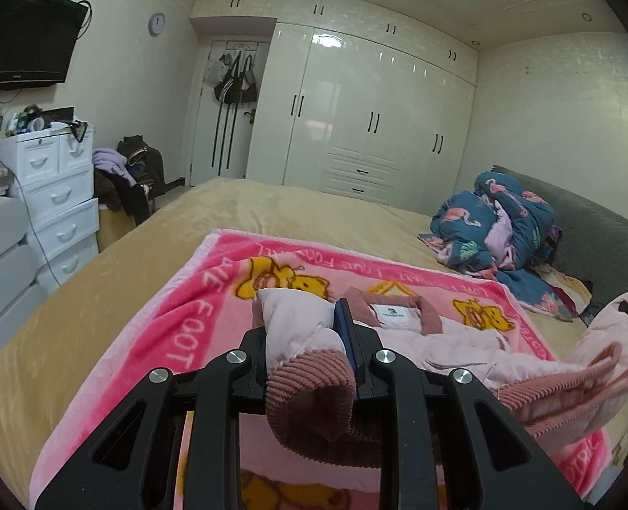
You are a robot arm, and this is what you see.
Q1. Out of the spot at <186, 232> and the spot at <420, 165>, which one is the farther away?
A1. the spot at <420, 165>

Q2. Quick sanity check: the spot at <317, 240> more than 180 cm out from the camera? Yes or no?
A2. no

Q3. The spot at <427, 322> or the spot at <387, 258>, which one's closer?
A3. the spot at <427, 322>

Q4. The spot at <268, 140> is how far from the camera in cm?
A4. 236.7 cm

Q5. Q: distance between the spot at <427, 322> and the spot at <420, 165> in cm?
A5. 253.6 cm

